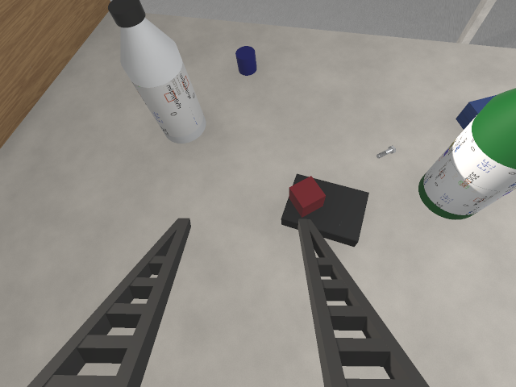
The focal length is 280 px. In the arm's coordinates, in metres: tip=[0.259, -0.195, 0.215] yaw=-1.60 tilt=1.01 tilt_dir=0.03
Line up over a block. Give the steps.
Block: pixel (306, 196)
Spot straight below the gripper: (270, 287)
Gap right in the image ~ 0.042 m
Gap up in the image ~ 0.085 m
Image right, in the arm's axes = (cos(yaw), sin(yaw)) = (cos(-1.60), sin(-1.60)) = (-0.029, -1.000)
Image up, in the arm's axes = (-sin(yaw), cos(yaw)) = (1.000, -0.029)
Move = gap right * image right + gap up * image up = 0.042 * (-0.029, -1.000) + 0.085 * (1.000, -0.029) = (0.084, -0.044) m
Target = tip + move = (0.259, -0.195) + (0.084, -0.044) = (0.343, -0.239) m
Length of the move = sqrt(0.084**2 + (-0.044)**2) = 0.095 m
Lined up before moving (within 0.02 m)? 0.095 >= 0.02, so no
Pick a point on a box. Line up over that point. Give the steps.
Box: pixel (333, 213)
Spot straight below the gripper: (270, 287)
Gap right in the image ~ 0.072 m
Gap up in the image ~ 0.077 m
Image right, in the arm's axes = (cos(yaw), sin(yaw)) = (cos(-1.60), sin(-1.60)) = (-0.029, -1.000)
Image up, in the arm's axes = (-sin(yaw), cos(yaw)) = (1.000, -0.029)
Move = gap right * image right + gap up * image up = 0.072 * (-0.029, -1.000) + 0.077 * (1.000, -0.029) = (0.075, -0.074) m
Target = tip + move = (0.259, -0.195) + (0.075, -0.074) = (0.334, -0.269) m
Length of the move = sqrt(0.075**2 + (-0.074)**2) = 0.105 m
Lined up before moving (within 0.02 m)? 0.105 >= 0.02, so no
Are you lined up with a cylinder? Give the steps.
Cylinder: pixel (246, 60)
Spot straight below the gripper: (270, 287)
Gap right in the image ~ -0.034 m
Gap up in the image ~ 0.326 m
Image right, in the arm's axes = (cos(yaw), sin(yaw)) = (cos(-1.60), sin(-1.60)) = (-0.029, -1.000)
Image up, in the arm's axes = (-sin(yaw), cos(yaw)) = (1.000, -0.029)
Move = gap right * image right + gap up * image up = -0.034 * (-0.029, -1.000) + 0.326 * (1.000, -0.029) = (0.327, 0.025) m
Target = tip + move = (0.259, -0.195) + (0.327, 0.025) = (0.586, -0.170) m
Length of the move = sqrt(0.327**2 + 0.025**2) = 0.328 m
Lined up (within 0.02 m)? 0.328 >= 0.02, so no
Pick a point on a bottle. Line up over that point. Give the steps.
Bottle: pixel (475, 164)
Spot straight below the gripper: (270, 287)
Gap right in the image ~ 0.183 m
Gap up in the image ~ 0.090 m
Image right, in the arm's axes = (cos(yaw), sin(yaw)) = (cos(-1.60), sin(-1.60)) = (-0.029, -1.000)
Image up, in the arm's axes = (-sin(yaw), cos(yaw)) = (1.000, -0.029)
Move = gap right * image right + gap up * image up = 0.183 * (-0.029, -1.000) + 0.090 * (1.000, -0.029) = (0.085, -0.186) m
Target = tip + move = (0.259, -0.195) + (0.085, -0.186) = (0.344, -0.381) m
Length of the move = sqrt(0.085**2 + (-0.186)**2) = 0.205 m
Lined up before moving (within 0.02 m)? 0.205 >= 0.02, so no
